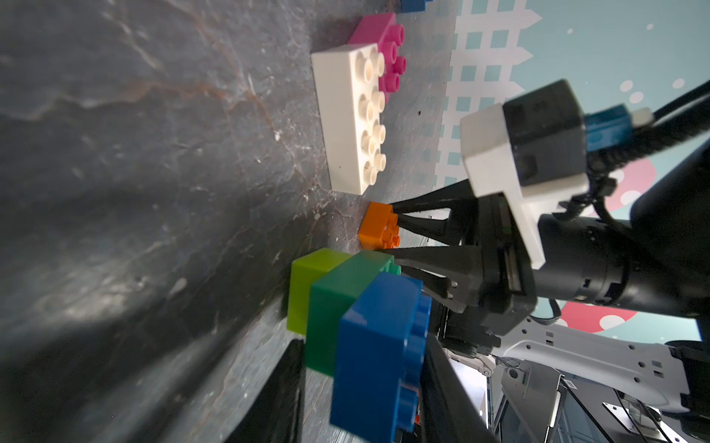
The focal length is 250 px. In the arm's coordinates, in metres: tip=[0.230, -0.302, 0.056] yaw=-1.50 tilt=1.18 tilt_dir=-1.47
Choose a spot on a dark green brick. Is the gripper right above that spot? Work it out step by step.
Dark green brick: at (338, 303)
Going straight down, the gripper lands at: (331, 344)
Gap right in the image ≈ 0.004 m
Gap up in the image ≈ 0.018 m
Image right, in the arm's axes = (cos(yaw), sin(yaw)) = (cos(-1.50), sin(-1.50)) = (0.071, -0.997)
Image up, in the arm's axes = (-sin(yaw), cos(yaw)) = (0.997, 0.071)
Move = gap right * image right + gap up * image up = 0.004 * (0.071, -0.997) + 0.018 * (0.997, 0.071) = (0.018, -0.003) m
Goal = tip + move = (0.230, -0.302) + (0.018, -0.003) = (0.248, -0.305) m
Length of the move = sqrt(0.018^2 + (-0.003)^2) = 0.018 m
Lined up (within 0.02 m)? 0.018 < 0.02, so yes
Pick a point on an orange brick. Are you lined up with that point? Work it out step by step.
Orange brick: at (378, 226)
Going straight down, the gripper lands at: (331, 344)
Gap right in the image ≈ 0.107 m
Gap up in the image ≈ -0.006 m (measured parallel to the ground, though from here the point appears above the landing spot)
Image right, in the arm's axes = (cos(yaw), sin(yaw)) = (cos(-1.50), sin(-1.50)) = (0.071, -0.997)
Image up, in the arm's axes = (-sin(yaw), cos(yaw)) = (0.997, 0.071)
Move = gap right * image right + gap up * image up = 0.107 * (0.071, -0.997) + (-0.006) * (0.997, 0.071) = (0.002, -0.107) m
Goal = tip + move = (0.230, -0.302) + (0.002, -0.107) = (0.232, -0.409) m
Length of the move = sqrt(0.002^2 + (-0.107)^2) = 0.107 m
Lined up (within 0.02 m)? 0.107 >= 0.02, so no
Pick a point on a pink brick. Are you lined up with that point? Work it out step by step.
Pink brick: at (378, 34)
Going straight down, the gripper lands at: (331, 344)
Gap right in the image ≈ 0.088 m
Gap up in the image ≈ 0.111 m
Image right, in the arm's axes = (cos(yaw), sin(yaw)) = (cos(-1.50), sin(-1.50)) = (0.071, -0.997)
Image up, in the arm's axes = (-sin(yaw), cos(yaw)) = (0.997, 0.071)
Move = gap right * image right + gap up * image up = 0.088 * (0.071, -0.997) + 0.111 * (0.997, 0.071) = (0.117, -0.080) m
Goal = tip + move = (0.230, -0.302) + (0.117, -0.080) = (0.347, -0.382) m
Length of the move = sqrt(0.117^2 + (-0.080)^2) = 0.142 m
Lined up (within 0.02 m)? 0.142 >= 0.02, so no
